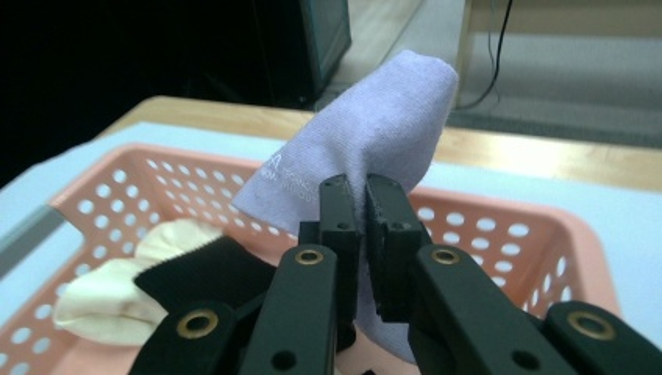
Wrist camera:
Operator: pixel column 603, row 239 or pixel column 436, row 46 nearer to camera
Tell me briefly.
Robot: I'd say pixel column 603, row 239.
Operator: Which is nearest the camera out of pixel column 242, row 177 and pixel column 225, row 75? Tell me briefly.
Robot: It looks like pixel column 242, row 177 is nearer.
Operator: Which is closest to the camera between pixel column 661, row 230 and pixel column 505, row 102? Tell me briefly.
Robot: Going with pixel column 661, row 230.
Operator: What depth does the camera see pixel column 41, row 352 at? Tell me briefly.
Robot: About 0.208 meters.
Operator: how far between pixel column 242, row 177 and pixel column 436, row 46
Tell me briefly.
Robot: About 1.866 meters.
